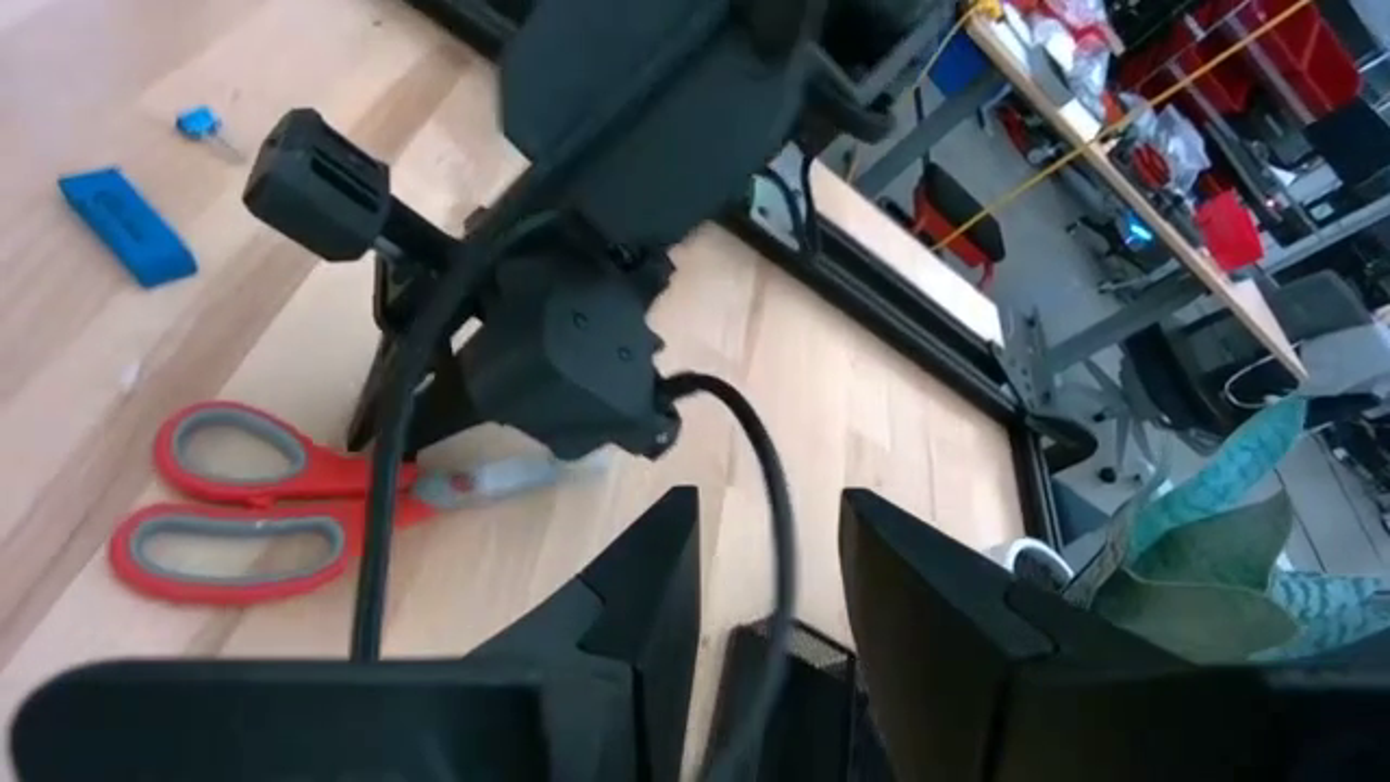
Looking at a see-through print of this image from behind, is the red-handled scissors to the right or left of the tiny blue block at [103, 196]? -> Left
Taking x as the pixel column, increasing rightward, which object would argmax over x return: the tiny blue block at [103, 196] or the red-handled scissors? -> The red-handled scissors
In a top-to-bottom list of what's in the photo, would the tiny blue block at [103, 196] be placed ahead of the red-handled scissors? -> Yes
